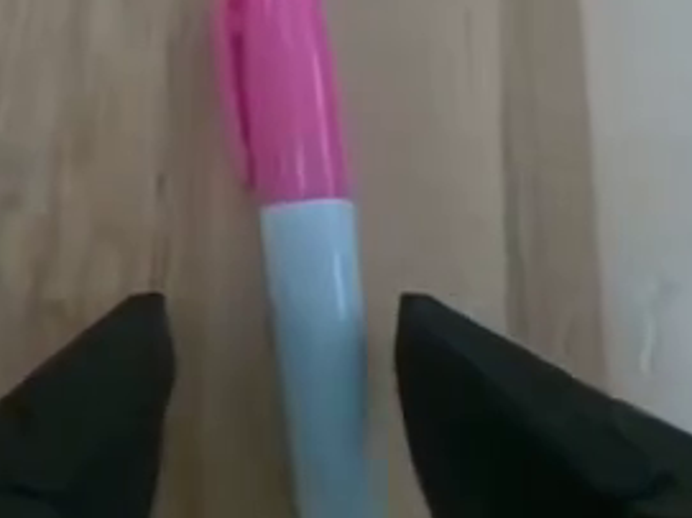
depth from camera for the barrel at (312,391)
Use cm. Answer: Approx. 9.8 cm.
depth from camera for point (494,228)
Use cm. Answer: Approx. 11.7 cm.
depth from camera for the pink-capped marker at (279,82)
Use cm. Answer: Approx. 9.8 cm.
